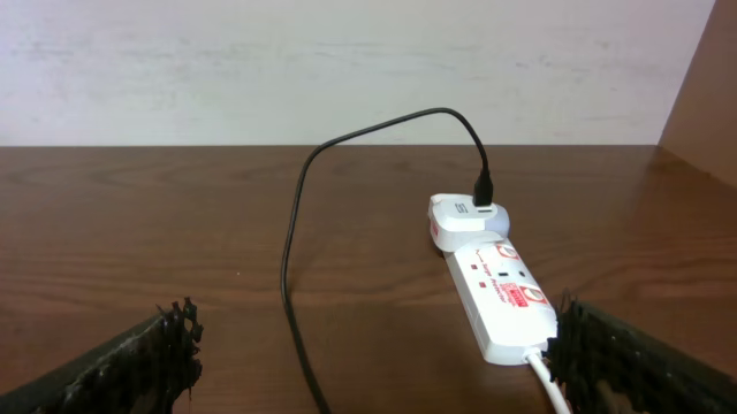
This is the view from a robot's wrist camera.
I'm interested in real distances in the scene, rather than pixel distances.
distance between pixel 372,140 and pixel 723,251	46.4 cm
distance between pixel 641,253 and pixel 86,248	57.7 cm
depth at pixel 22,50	52.1 cm
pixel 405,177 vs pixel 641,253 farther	pixel 405,177
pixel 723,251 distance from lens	39.7 cm
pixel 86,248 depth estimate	38.0 cm
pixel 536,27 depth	54.6 cm
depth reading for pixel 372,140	62.6 cm
